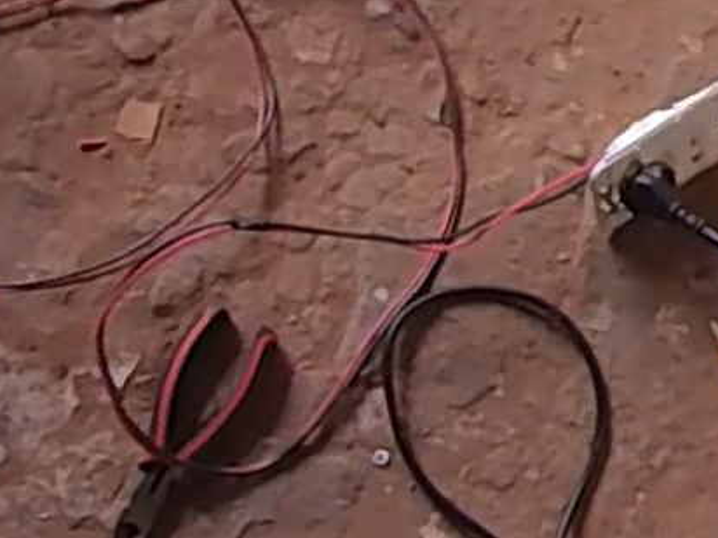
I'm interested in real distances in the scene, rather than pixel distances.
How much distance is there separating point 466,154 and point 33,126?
295 millimetres

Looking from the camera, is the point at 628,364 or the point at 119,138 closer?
the point at 628,364

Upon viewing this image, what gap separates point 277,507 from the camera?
0.773 meters

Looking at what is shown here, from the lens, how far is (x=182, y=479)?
774mm

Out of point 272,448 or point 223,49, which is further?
point 223,49

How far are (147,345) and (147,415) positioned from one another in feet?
0.146

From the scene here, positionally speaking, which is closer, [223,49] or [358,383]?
[358,383]

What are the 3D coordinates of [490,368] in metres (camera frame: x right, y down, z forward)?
(0.083, 0.063, 0.786)

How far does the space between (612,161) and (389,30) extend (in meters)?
0.197

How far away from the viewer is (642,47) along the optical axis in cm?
83.8

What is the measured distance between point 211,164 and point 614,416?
1.028ft

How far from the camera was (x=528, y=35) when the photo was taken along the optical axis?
0.852 meters

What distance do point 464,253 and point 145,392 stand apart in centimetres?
22.2

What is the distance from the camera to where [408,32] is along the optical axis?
33.73 inches

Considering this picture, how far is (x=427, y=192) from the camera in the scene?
0.818 m

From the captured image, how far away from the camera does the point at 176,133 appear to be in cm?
86.0

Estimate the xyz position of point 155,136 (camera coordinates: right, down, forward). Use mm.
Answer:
(-137, -90, 862)

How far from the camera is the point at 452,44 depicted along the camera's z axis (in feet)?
2.793

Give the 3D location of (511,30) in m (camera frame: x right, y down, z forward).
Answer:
(0.105, -0.164, 0.853)

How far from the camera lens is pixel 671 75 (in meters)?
0.830

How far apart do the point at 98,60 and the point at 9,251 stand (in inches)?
5.76
